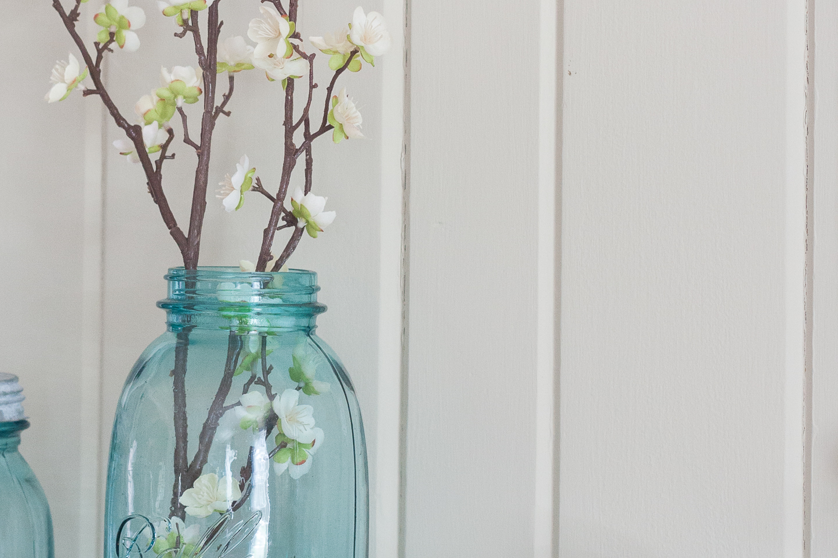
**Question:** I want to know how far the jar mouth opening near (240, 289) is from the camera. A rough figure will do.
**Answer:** The photo places the jar mouth opening near (240, 289) at a depth of 1013 millimeters.

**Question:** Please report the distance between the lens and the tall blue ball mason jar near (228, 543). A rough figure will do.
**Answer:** The distance between the camera and the tall blue ball mason jar near (228, 543) comes out to 996 millimeters.

